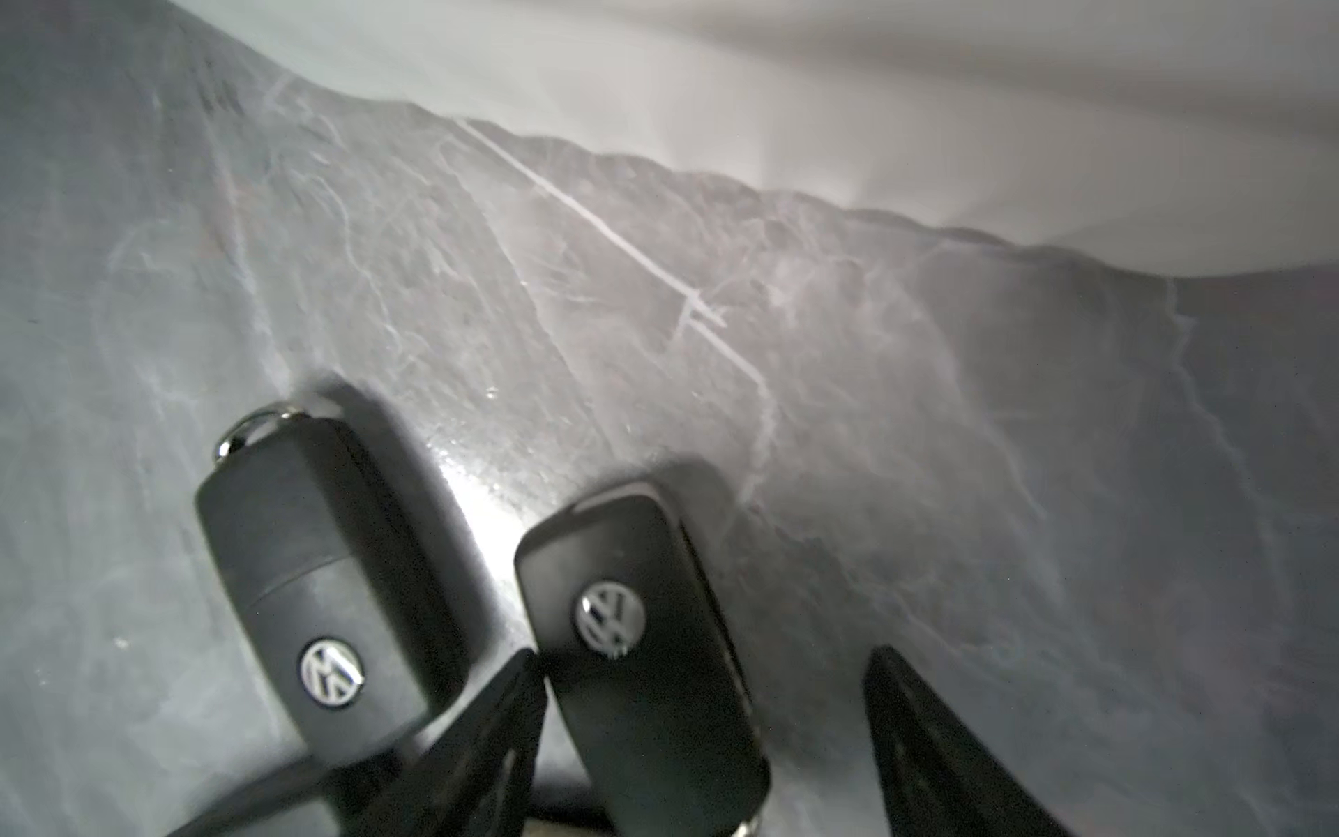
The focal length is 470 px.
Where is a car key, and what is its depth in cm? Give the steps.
Location: (621, 605)
Edges: (558, 705), (727, 640)
Apparent size = sqrt((727 - 558)^2 + (705 - 640)^2) = 181 px
Physical size: about 3.3 cm
Distance from the camera = focal length * physical size / apparent size = 470 * 3.3 / 181 = 8.6 cm
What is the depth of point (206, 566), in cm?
11.2
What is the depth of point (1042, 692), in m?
0.094
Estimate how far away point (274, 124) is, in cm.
10.4
